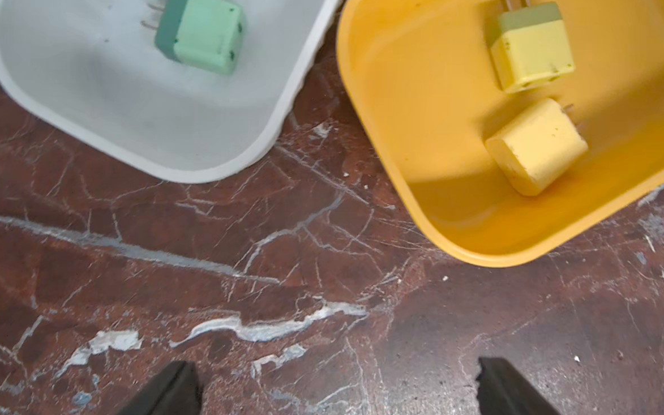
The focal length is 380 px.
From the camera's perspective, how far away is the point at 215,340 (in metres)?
0.255

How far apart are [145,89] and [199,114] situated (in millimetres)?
40

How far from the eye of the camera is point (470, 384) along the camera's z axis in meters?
0.257

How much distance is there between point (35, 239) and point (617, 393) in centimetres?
38.9

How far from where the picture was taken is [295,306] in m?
0.255

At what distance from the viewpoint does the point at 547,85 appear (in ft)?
0.837

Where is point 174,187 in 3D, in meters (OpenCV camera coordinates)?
(-0.105, -0.013, 0.255)

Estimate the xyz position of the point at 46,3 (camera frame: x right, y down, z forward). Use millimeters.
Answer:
(-164, -110, 210)

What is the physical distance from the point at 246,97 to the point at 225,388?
6.92 inches

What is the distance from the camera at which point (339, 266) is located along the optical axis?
25.6cm

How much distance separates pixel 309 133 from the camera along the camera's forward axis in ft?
0.841

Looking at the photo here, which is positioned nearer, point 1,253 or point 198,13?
point 198,13

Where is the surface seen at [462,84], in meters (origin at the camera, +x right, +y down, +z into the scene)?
(0.090, -0.080, 0.254)

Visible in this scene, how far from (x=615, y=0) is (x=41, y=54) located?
1.235 ft

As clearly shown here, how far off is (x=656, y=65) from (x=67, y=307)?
42.6 centimetres

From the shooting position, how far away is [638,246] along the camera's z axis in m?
0.260

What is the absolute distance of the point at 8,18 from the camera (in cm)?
19.3

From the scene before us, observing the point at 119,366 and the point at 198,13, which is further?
the point at 119,366

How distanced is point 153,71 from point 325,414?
0.782ft

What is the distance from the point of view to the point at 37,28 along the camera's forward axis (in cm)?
20.9
